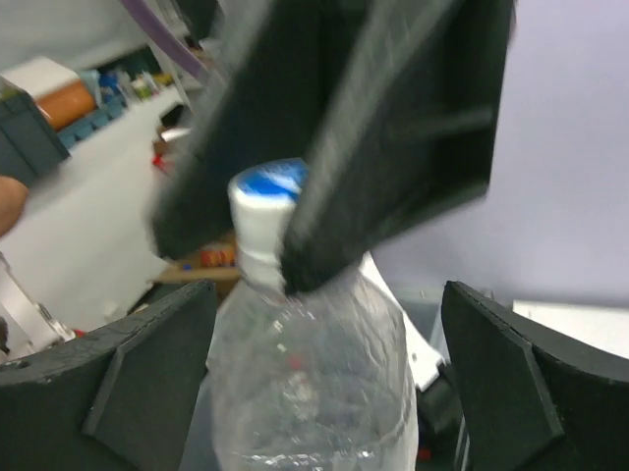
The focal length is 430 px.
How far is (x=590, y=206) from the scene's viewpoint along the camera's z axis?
595 mm

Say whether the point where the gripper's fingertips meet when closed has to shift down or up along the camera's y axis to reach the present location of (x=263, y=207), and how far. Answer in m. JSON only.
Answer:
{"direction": "up", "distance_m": 0.024}

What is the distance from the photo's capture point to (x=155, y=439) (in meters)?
0.10

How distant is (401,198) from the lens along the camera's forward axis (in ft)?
0.35

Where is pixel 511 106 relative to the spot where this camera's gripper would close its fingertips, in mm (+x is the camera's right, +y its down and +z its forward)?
(260, -192, 407)

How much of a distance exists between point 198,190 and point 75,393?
0.05 meters

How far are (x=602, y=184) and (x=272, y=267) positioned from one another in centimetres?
62.8

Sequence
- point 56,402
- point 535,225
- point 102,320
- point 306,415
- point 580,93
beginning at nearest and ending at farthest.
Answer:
point 56,402 < point 306,415 < point 580,93 < point 535,225 < point 102,320

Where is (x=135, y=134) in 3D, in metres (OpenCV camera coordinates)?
(-1.051, -0.593, 2.559)

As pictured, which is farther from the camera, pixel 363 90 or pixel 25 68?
pixel 25 68

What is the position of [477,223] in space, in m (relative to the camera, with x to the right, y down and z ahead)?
(0.274, -0.021, 0.702)

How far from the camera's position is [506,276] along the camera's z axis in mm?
744

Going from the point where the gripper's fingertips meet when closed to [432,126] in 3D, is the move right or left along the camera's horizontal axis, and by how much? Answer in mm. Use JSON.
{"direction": "right", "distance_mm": 24}

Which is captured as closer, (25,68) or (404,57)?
(404,57)

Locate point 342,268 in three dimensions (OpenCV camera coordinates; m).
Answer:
(0.006, 0.006, 0.083)

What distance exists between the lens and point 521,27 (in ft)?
1.62

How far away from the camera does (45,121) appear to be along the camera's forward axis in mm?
2018

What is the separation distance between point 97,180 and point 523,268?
2280 millimetres

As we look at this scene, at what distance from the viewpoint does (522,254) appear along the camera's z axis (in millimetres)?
701

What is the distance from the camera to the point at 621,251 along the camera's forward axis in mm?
617

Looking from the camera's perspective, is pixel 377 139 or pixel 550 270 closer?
pixel 377 139

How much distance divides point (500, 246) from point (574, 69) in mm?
307

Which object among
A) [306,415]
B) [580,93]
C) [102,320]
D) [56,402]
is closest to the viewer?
[56,402]

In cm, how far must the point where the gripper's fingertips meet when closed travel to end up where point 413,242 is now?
67.3

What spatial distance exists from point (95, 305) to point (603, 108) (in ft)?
8.06

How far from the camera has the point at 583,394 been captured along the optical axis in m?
0.06

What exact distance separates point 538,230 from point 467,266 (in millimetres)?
151
